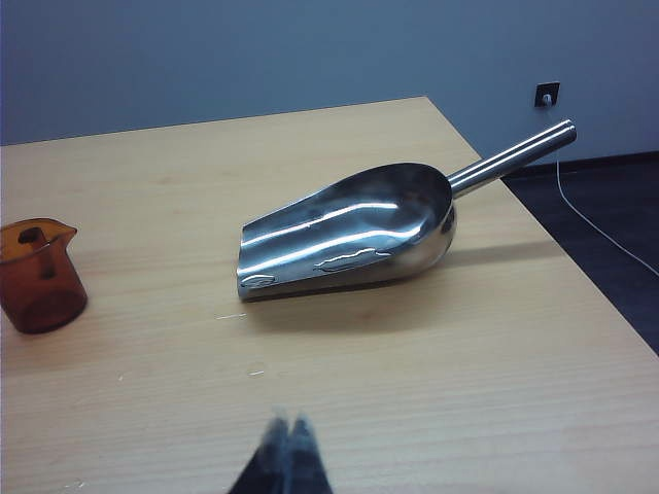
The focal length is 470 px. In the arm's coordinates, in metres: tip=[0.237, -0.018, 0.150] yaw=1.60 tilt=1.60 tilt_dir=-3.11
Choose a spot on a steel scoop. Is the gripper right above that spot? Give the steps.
Steel scoop: at (360, 228)
Spot straight below the gripper: below the image
Error right in the image ≈ 0.013 m
Error up in the image ≈ 0.253 m
Image right, in the arm's axes = (cos(yaw), sin(yaw)) = (cos(1.60), sin(1.60)) = (-0.029, 1.000)
Image up, in the arm's axes = (-sin(yaw), cos(yaw)) = (-1.000, -0.029)
Move = error right × image right + error up × image up = 0.013 × (-0.029, 1.000) + 0.253 × (-1.000, -0.029) = (-0.253, 0.006) m
Target = tip + move = (0.237, -0.018) + (-0.253, 0.006) = (-0.016, -0.012) m
Distance to move = √((-0.253)² + 0.006²) = 0.253 m
Lined up (within 0.02 m)? 0.253 ≥ 0.02, so no
